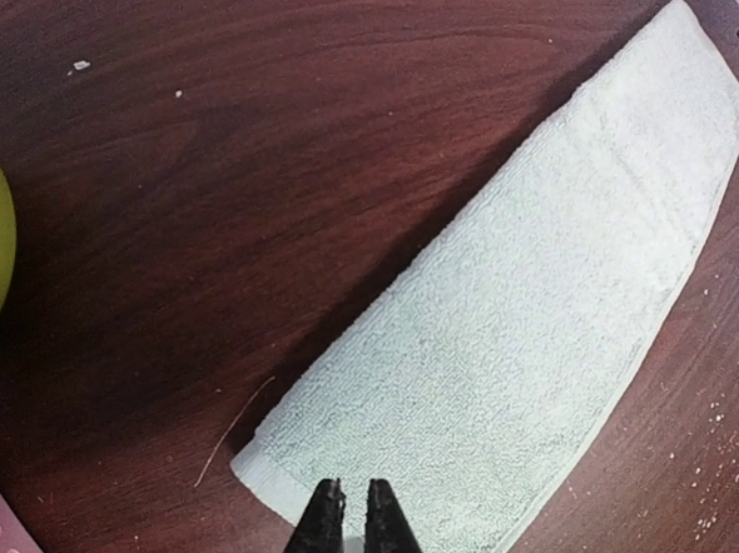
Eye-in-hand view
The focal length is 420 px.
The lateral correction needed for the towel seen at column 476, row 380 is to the right.
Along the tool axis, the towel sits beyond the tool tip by 0.07 m.
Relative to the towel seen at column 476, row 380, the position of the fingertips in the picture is lower.
